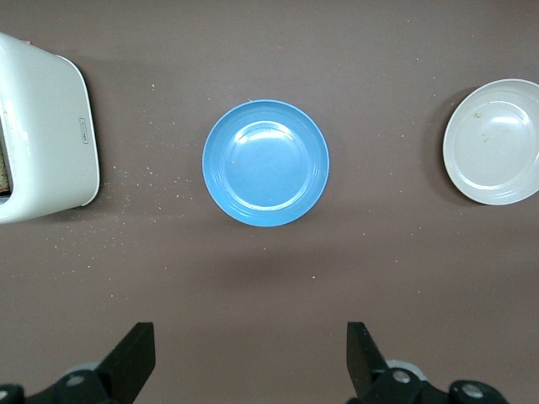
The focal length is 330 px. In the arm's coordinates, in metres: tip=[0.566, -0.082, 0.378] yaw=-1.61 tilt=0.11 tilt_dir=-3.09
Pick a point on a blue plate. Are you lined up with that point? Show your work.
Blue plate: pixel (264, 157)
Going straight down, the gripper lands at: (263, 197)
Gap right in the picture ≈ 0.003 m
Gap up in the picture ≈ 0.065 m
Picture right, in the arm's axes = (cos(yaw), sin(yaw)) = (cos(-1.61), sin(-1.61)) = (-0.039, -0.999)
Picture up, in the arm's axes = (-sin(yaw), cos(yaw)) = (0.999, -0.039)
Move = gap right × picture right + gap up × picture up = 0.003 × (-0.039, -0.999) + 0.065 × (0.999, -0.039) = (0.065, -0.006) m
Goal = tip + move = (0.566, -0.082) + (0.065, -0.006) = (0.631, -0.088) m
Distance to move = √(0.065² + (-0.006)²) = 0.065 m
Lined up (within 0.02 m)? 0.065 ≥ 0.02, so no
